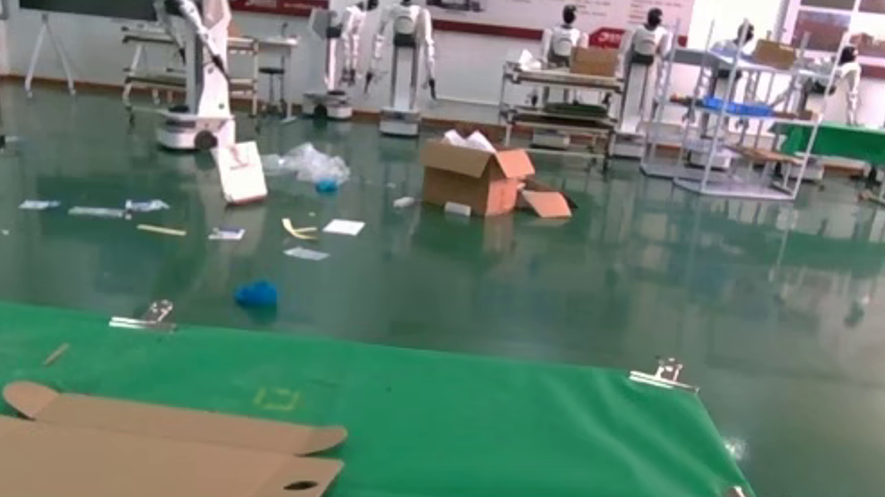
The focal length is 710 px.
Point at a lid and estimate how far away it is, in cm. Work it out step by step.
Location: (36, 401)
Opposite edges: (5, 397), (337, 446)
Apparent size = √((337 - 5)² + (446 - 397)²) = 336 px
Physical size ≈ 29.7 cm
Depth = focal length × physical size / apparent size = 710 × 29.7 / 336 = 62.8 cm
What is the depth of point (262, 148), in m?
5.290
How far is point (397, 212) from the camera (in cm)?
429.5
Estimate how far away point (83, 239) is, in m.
3.281
